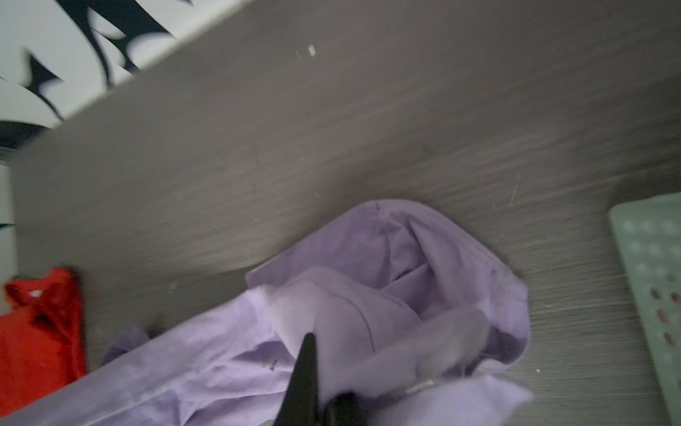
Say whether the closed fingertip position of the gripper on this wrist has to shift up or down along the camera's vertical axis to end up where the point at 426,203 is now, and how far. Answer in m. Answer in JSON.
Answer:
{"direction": "up", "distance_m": 0.062}

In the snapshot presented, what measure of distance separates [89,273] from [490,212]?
1.999 ft

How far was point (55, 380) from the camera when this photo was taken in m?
0.395

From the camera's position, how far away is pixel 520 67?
220mm

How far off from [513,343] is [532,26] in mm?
268

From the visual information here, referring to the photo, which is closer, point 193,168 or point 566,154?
point 566,154

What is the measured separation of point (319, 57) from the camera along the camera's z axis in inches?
11.35

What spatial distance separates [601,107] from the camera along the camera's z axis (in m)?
0.200

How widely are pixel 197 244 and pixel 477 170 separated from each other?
0.355 meters

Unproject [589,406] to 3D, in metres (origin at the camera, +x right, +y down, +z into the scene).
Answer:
(0.216, 0.145, 0.194)

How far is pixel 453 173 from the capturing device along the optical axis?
0.235 meters

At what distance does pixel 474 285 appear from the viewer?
220 millimetres

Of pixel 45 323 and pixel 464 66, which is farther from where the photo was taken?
pixel 45 323

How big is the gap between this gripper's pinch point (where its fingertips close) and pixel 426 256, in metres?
0.171

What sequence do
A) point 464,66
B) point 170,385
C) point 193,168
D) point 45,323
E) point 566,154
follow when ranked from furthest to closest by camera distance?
point 45,323, point 193,168, point 170,385, point 464,66, point 566,154

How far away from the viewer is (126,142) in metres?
0.400

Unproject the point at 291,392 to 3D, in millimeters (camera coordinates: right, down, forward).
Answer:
(-9, 46, 67)

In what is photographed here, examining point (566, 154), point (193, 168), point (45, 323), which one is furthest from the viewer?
point (45, 323)

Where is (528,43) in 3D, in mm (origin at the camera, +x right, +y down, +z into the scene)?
(187, -148, 219)

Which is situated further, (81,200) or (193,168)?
(81,200)

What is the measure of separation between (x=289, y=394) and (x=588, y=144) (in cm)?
28.8

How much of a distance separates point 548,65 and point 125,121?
22.48 inches

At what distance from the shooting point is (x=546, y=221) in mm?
209

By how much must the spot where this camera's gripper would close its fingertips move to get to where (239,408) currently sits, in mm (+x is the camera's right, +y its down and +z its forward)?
(-96, 154, 176)

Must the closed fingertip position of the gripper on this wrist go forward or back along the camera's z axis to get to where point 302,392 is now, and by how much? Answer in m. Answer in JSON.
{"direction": "back", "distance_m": 0.028}

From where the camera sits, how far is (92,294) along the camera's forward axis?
0.414m

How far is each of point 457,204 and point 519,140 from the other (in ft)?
0.243
